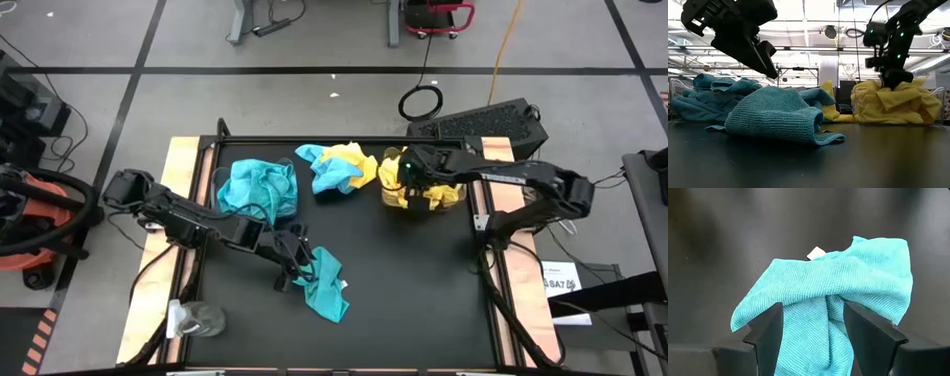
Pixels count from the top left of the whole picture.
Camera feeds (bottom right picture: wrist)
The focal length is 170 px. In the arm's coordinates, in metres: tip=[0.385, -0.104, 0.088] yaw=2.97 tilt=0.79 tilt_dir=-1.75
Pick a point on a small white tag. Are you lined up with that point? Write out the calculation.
Small white tag: pixel (815, 254)
Spot straight below the gripper: (809, 327)
Gap right in the image ≈ 0.011 m
Gap up in the image ≈ 0.100 m
Image right, in the arm's axes = (cos(yaw), sin(yaw)) = (cos(2.97), sin(2.97)) = (-0.985, 0.171)
Image up, in the arm's axes = (-sin(yaw), cos(yaw)) = (-0.171, -0.985)
Move = gap right · image right + gap up · image up = 0.011 · (-0.985, 0.171) + 0.100 · (-0.171, -0.985) = (-0.028, -0.097) m
New position = tip + move = (0.385, -0.104) + (-0.028, -0.097) = (0.357, -0.201) m
Distance to move = √((-0.028)² + (-0.097)²) = 0.101 m
Lined up (within 0.02 m)? 0.101 ≥ 0.02, so no
